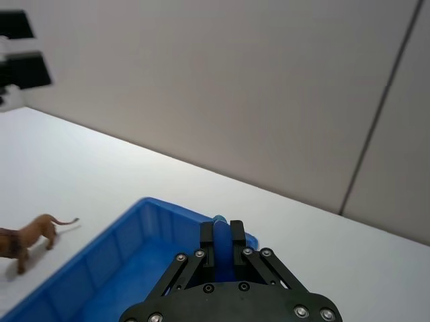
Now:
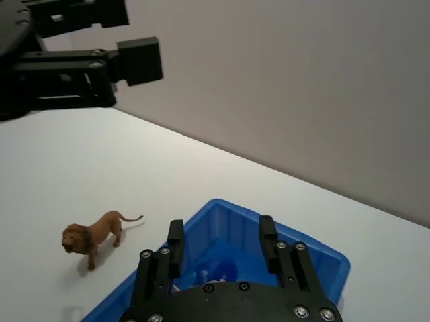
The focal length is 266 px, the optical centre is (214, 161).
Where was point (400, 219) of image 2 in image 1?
[314, 209]
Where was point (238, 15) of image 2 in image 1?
[170, 29]
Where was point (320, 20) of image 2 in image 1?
[238, 37]
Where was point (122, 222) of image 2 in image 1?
[56, 225]
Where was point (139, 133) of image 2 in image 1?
[81, 140]
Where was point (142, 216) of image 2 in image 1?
[77, 219]
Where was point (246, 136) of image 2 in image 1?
[185, 140]
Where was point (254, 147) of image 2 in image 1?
[192, 151]
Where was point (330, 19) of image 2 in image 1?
[246, 37]
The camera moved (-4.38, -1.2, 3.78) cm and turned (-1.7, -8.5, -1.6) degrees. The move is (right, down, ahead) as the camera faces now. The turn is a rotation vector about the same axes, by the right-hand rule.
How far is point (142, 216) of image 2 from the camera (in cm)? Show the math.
Match in image 1: (77, 219)
Lens distortion: small
Corrected for the turn = (77, 219) rotated by (1.7, 8.5, 1.6) degrees = (123, 204)
Parallax in x = 123 - 142 = -19 px
Pixels from centre = 123 - 214 = -91 px
Depth = (focal length · move right - pixels from centre · move ahead) / parallax = (266 · (-4.38) - (-91) · 3.78) / (-19) = (-1165.08 - (-343.98)) / (-19) = -821.1 / (-19) = 43.2 cm
